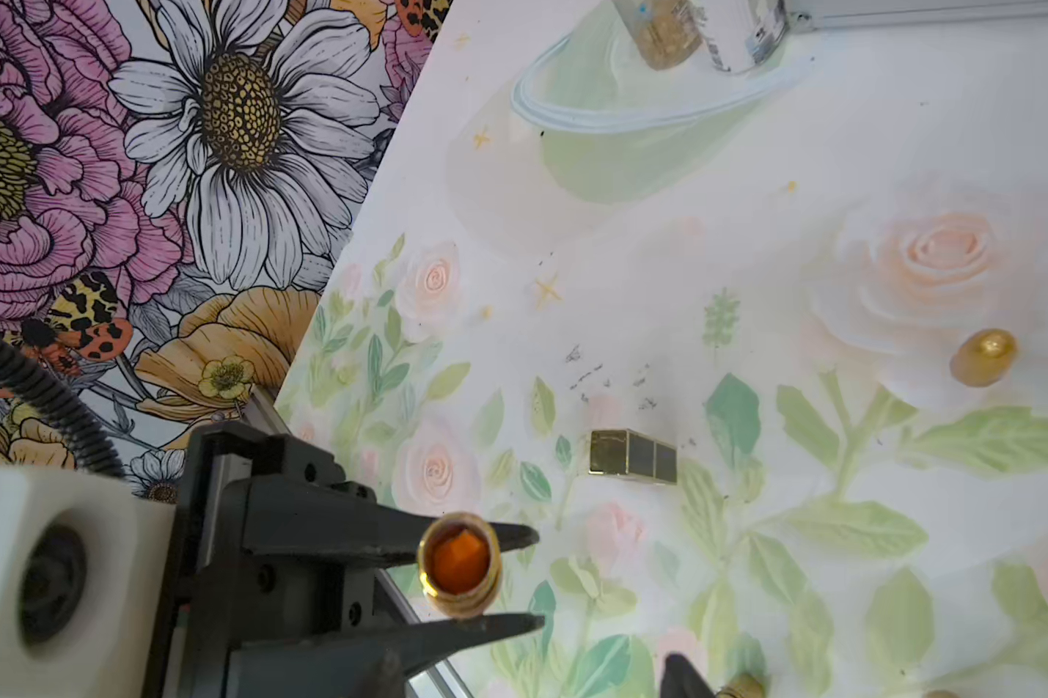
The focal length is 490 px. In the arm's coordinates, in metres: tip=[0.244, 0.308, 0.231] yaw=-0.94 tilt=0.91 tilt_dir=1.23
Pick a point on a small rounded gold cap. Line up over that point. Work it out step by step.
Small rounded gold cap: pixel (984, 358)
Going straight down, the gripper lands at: (771, 581)
Error right in the image: about 0.100 m
Error up in the image: about 0.094 m
Image right, in the arm's axes = (cos(yaw), sin(yaw)) = (cos(-0.94), sin(-0.94)) = (0.590, -0.808)
Image up, in the arm's axes = (-sin(yaw), cos(yaw)) = (0.808, 0.590)
Move = error right * image right + error up * image up = 0.100 * (0.590, -0.808) + 0.094 * (0.808, 0.590) = (0.135, -0.025) m
Goal = tip + move = (0.244, 0.308) + (0.135, -0.025) = (0.379, 0.283) m
Length of the move = sqrt(0.135^2 + (-0.025)^2) = 0.137 m
Lined up before moving (within 0.02 m)? 0.137 >= 0.02, so no
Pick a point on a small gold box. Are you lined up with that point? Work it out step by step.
Small gold box: pixel (627, 455)
Going straight down, the gripper lands at: (771, 581)
Error right in the image: about -0.049 m
Error up in the image: about 0.060 m
Image right, in the arm's axes = (cos(yaw), sin(yaw)) = (cos(-0.94), sin(-0.94)) = (0.590, -0.808)
Image up, in the arm's axes = (-sin(yaw), cos(yaw)) = (0.808, 0.590)
Move = error right * image right + error up * image up = -0.049 * (0.590, -0.808) + 0.060 * (0.808, 0.590) = (0.020, 0.075) m
Goal = tip + move = (0.244, 0.308) + (0.020, 0.075) = (0.264, 0.383) m
Length of the move = sqrt(0.020^2 + 0.075^2) = 0.078 m
Lined up (within 0.02 m)? 0.078 >= 0.02, so no
